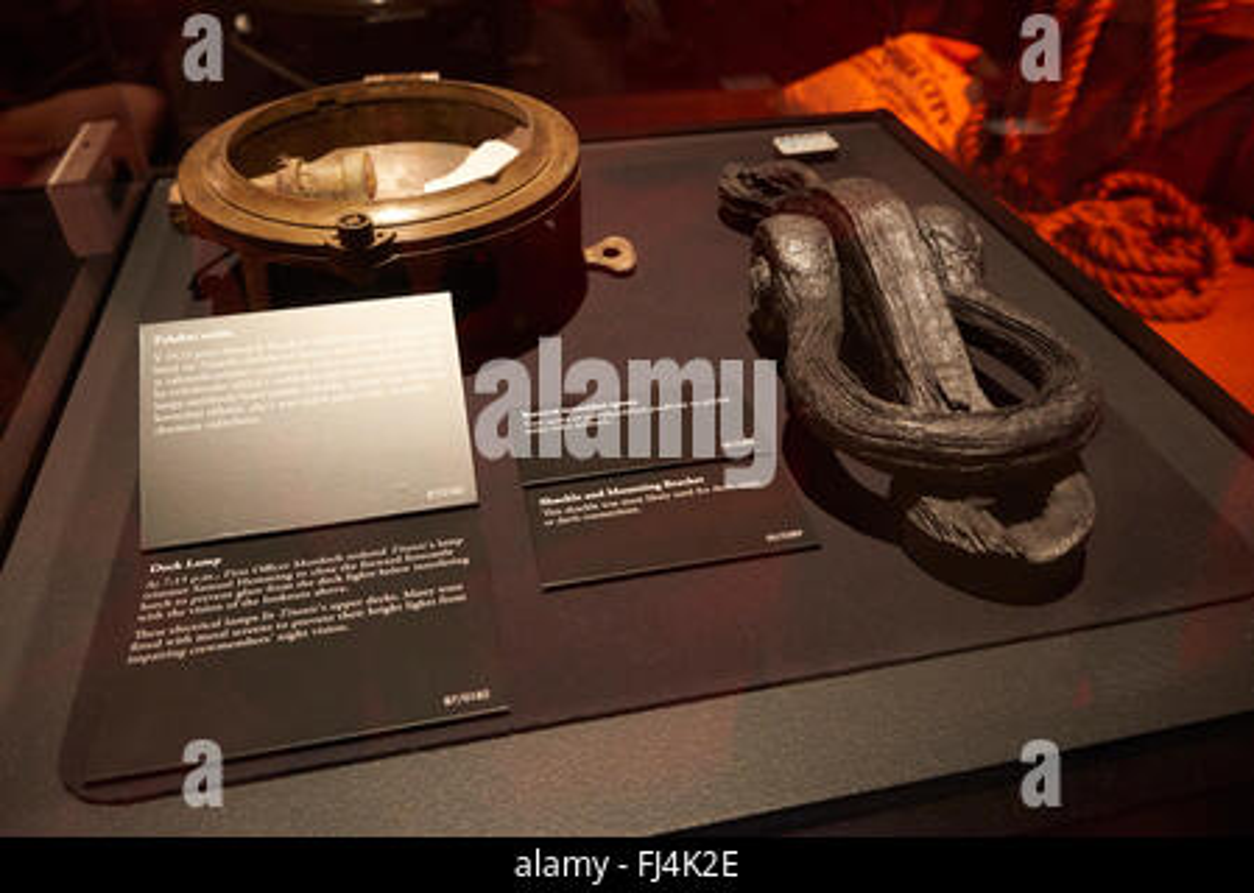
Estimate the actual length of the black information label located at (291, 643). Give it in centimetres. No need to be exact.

22

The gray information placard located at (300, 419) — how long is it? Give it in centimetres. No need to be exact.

19

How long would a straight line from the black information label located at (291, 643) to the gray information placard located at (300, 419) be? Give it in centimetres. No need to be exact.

13

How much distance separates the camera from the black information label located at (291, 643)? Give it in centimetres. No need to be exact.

67

